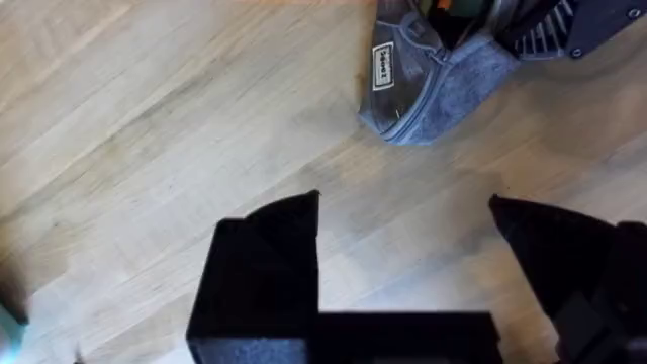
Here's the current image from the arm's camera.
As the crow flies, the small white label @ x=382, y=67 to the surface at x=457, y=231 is 16.9 cm.
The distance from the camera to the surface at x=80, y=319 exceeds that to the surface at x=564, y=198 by 7.7 cm.
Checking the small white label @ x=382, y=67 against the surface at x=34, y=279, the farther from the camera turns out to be the surface at x=34, y=279.
